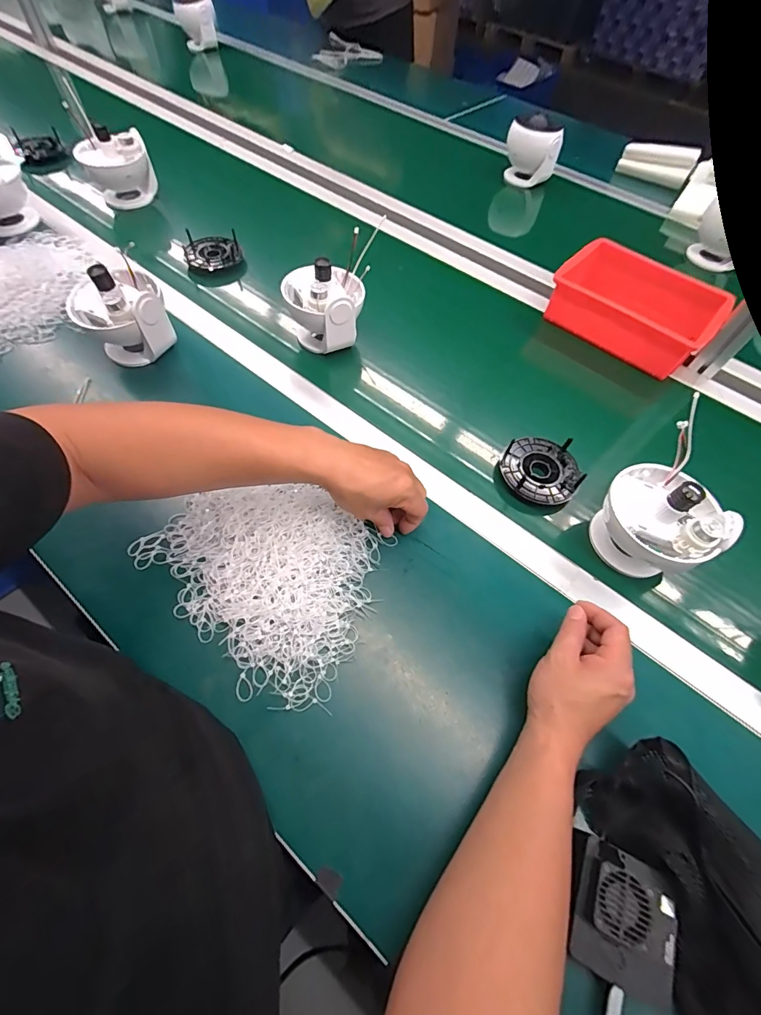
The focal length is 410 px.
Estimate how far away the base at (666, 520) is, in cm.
45.5
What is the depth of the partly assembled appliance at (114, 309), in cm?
56.6
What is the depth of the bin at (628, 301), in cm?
68.6
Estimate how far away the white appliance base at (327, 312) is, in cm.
61.2
